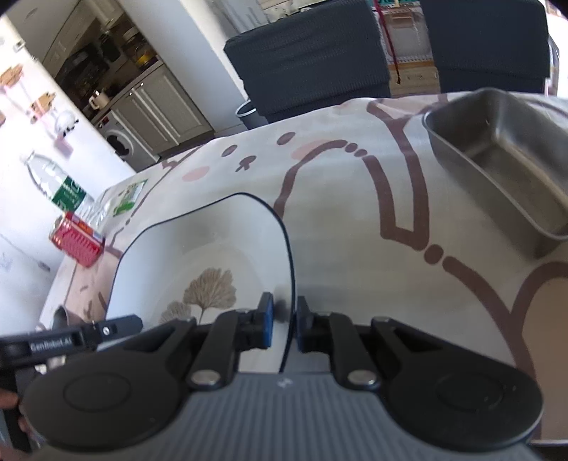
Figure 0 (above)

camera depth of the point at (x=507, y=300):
11.6 cm.
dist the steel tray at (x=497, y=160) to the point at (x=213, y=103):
218.9 cm.
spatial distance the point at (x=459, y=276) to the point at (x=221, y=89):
212.4 cm.
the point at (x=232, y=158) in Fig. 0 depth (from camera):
32.9 cm.
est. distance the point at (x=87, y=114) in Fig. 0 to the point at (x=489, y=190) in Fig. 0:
356.2 cm.
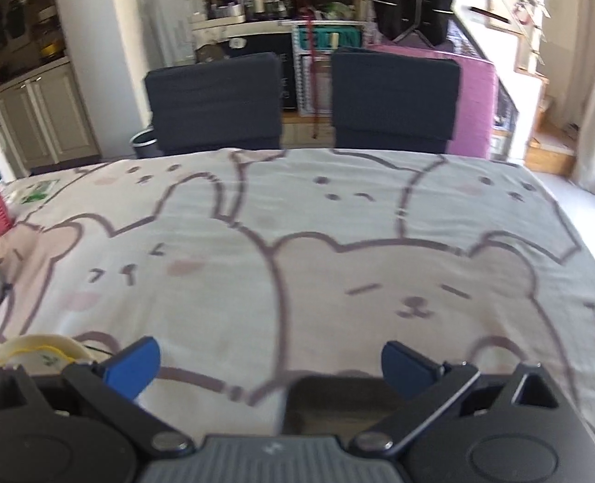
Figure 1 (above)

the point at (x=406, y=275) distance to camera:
36.9 cm.
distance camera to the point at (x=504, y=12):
141.0 cm.
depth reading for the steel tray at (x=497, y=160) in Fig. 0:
16.4 cm.
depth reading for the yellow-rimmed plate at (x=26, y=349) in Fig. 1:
22.8 cm.
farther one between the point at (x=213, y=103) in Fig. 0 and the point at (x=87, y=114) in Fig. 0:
The point at (x=87, y=114) in Fig. 0.
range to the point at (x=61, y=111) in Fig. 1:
198.7 cm.
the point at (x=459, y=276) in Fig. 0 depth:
14.0 cm.
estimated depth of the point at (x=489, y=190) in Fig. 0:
13.2 cm.
